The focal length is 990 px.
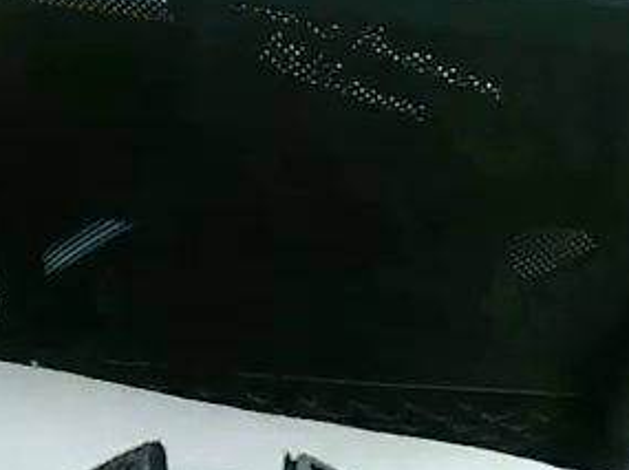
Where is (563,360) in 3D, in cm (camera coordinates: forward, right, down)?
(62.9, 15.6, 7.9)

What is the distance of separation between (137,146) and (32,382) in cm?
17.4

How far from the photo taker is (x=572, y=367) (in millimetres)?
633

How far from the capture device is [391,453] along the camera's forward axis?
1.441ft

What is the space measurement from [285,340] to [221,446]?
221mm

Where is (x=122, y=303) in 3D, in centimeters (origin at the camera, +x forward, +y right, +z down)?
(65.8, -12.8, 4.5)

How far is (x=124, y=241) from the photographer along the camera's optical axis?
0.628 metres

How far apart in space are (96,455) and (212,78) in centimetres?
22.1

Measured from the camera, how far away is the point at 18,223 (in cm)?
64.6

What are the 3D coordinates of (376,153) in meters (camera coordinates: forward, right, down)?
(0.546, 0.033, -0.044)

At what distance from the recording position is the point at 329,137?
1.792 ft

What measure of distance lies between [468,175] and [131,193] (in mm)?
201

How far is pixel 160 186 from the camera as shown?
1.938 feet

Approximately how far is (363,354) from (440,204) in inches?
4.91

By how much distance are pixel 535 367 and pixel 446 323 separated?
67mm

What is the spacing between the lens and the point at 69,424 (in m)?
0.426

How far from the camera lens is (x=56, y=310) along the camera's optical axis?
2.234ft

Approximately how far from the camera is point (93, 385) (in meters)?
0.459
